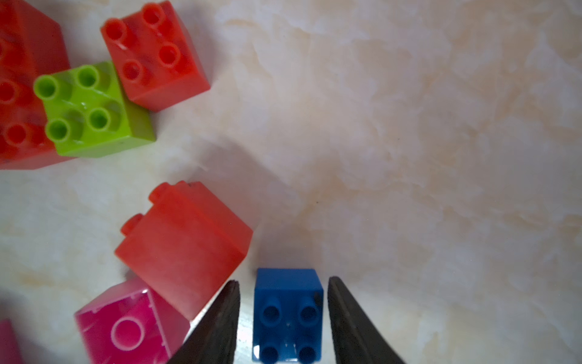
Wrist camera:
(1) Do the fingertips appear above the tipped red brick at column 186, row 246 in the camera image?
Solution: no
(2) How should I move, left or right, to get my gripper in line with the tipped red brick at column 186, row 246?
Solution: left
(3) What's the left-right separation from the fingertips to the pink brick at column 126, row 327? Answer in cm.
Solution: 7.0 centimetres to the left
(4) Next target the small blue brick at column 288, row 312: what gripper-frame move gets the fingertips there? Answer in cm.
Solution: 0.2 centimetres to the right, then 0.2 centimetres down, then 0.8 centimetres back
